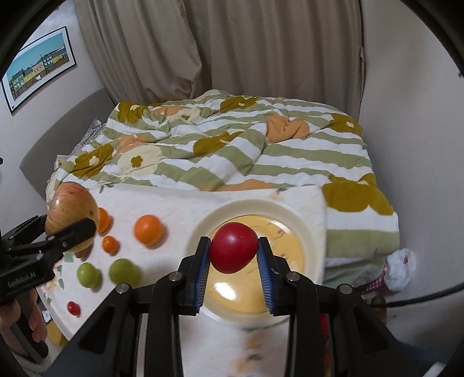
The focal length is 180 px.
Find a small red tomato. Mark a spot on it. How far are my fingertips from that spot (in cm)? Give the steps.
Where the fingertips would meet: at (233, 247), depth ~ 12.9 cm
Small red tomato: at (234, 244), depth ~ 10.4 cm
Ahead = object depth - fingertip depth = 10.4 - 12.9 = -2.5 cm
Right of the fingertips ~ 0.0 cm
Down from the fingertips ~ -0.9 cm
Straight-line distance = sqrt(ahead**2 + right**2 + down**2) = sqrt((-2.5)**2 + 0.0**2 + (-0.9)**2) = 2.7 cm
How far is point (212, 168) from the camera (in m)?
0.583
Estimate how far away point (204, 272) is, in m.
0.086
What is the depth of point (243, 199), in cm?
29.5
